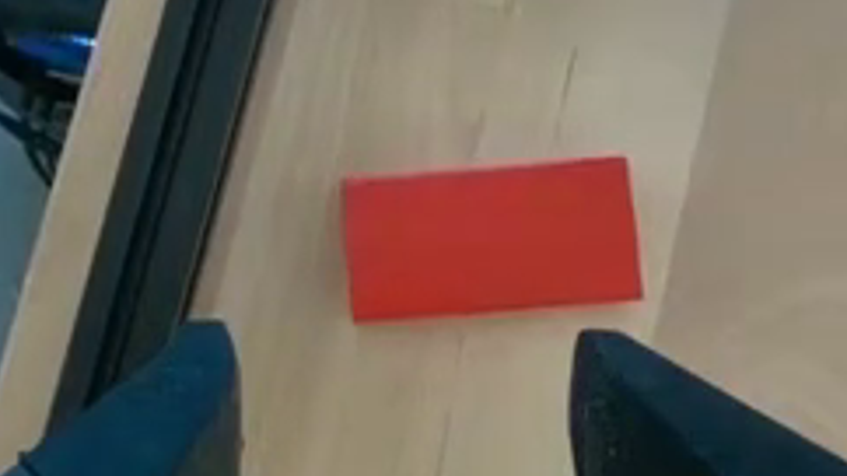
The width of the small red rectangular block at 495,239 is 3 centimetres.
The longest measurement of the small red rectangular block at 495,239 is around 6 centimetres.
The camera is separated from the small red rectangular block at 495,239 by 24 centimetres.
